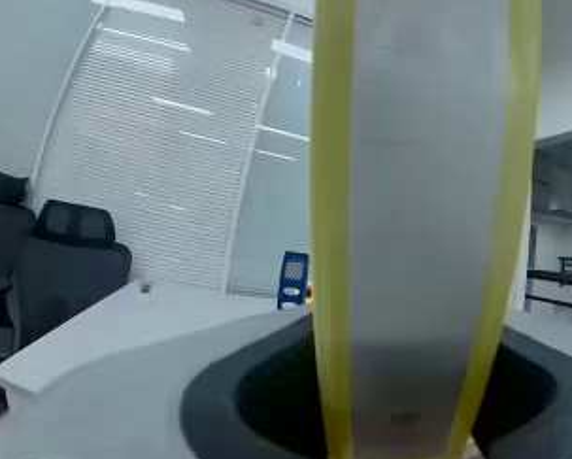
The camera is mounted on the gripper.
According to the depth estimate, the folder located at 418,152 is 0.05 meters from the camera.
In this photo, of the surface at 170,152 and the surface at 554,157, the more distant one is the surface at 554,157.
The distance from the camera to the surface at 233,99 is 1.48 meters.
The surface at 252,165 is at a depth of 1.51 meters.
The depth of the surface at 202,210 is 1.51 meters.
